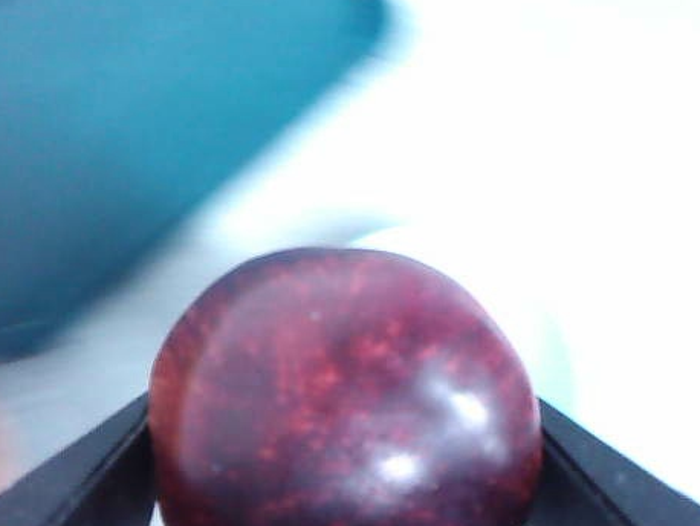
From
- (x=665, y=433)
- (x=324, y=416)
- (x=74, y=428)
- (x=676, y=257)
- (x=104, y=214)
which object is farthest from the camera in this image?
(x=676, y=257)

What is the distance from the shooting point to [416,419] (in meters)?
0.09

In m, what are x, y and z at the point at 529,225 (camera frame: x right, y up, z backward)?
(0.092, 0.019, -0.355)

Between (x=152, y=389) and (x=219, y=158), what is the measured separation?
0.769 feet

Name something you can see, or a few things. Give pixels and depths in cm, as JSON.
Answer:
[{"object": "plum", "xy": [344, 430], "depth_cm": 8.5}]

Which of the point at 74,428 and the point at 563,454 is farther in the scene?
the point at 74,428

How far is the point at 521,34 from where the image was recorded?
39.6cm

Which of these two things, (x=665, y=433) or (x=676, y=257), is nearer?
(x=665, y=433)

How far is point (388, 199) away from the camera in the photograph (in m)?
0.34

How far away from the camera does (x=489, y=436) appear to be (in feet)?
0.29

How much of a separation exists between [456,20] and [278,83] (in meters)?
0.11

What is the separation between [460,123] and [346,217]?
0.285 ft

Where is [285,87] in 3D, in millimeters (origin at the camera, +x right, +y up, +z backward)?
(-33, 88, -345)

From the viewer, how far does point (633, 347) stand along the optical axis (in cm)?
34.7

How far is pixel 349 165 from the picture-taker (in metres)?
0.34

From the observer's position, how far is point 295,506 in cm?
8.4

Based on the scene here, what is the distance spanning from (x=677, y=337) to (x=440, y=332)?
0.991 ft

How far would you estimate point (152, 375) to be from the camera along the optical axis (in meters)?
0.10
